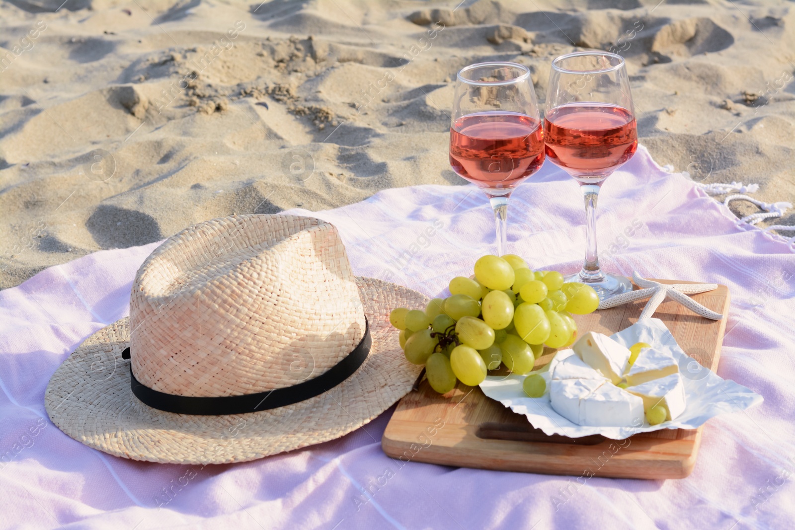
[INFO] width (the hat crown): 17.6 centimetres
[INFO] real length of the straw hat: 30.3 centimetres
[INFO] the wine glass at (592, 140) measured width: 7.3 centimetres
